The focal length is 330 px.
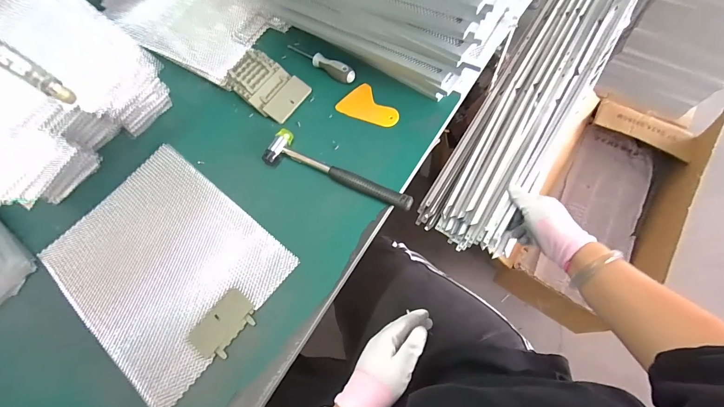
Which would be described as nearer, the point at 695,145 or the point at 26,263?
the point at 26,263

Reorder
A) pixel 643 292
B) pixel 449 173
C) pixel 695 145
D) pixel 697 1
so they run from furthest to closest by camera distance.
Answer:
1. pixel 697 1
2. pixel 695 145
3. pixel 449 173
4. pixel 643 292

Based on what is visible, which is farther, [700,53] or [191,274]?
[700,53]

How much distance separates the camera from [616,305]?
1.323 feet

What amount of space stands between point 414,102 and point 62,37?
0.494 meters

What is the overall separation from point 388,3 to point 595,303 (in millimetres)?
471

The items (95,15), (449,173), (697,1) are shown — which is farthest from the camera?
(697,1)

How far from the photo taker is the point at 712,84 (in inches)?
44.34

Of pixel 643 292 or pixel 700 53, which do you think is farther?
pixel 700 53

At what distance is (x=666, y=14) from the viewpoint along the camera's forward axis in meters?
1.063

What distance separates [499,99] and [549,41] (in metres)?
0.201

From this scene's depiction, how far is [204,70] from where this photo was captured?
588 mm

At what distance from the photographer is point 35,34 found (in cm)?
42.8

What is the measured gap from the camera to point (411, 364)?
0.400 m

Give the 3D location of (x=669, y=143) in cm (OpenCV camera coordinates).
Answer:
(79.5, -15.5, 85.4)

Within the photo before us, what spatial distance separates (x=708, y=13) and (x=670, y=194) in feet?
2.298

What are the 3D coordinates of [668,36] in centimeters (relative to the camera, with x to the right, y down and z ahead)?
(101.8, -55.3, 109.6)

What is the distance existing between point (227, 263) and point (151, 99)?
32.5 centimetres

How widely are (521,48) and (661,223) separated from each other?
517 mm

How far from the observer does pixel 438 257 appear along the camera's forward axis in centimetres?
111.0

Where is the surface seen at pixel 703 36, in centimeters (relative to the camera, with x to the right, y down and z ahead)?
(109.0, -53.4, 105.4)

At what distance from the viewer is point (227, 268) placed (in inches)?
18.65

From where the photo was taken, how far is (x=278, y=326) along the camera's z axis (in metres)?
0.440
